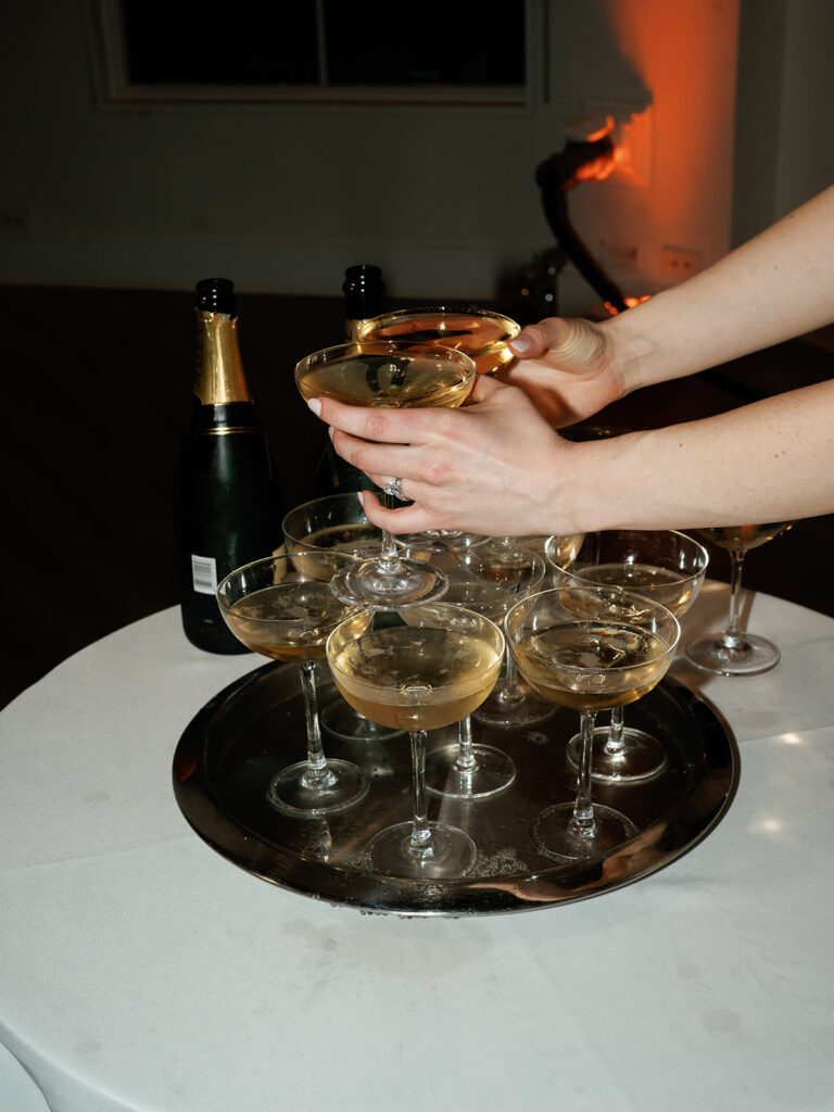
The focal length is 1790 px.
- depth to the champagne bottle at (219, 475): 141 cm.
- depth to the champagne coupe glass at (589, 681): 106 cm.
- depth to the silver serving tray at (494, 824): 114 cm.
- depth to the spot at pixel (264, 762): 122 cm.
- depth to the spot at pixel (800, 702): 126 cm.
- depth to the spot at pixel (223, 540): 143 cm.
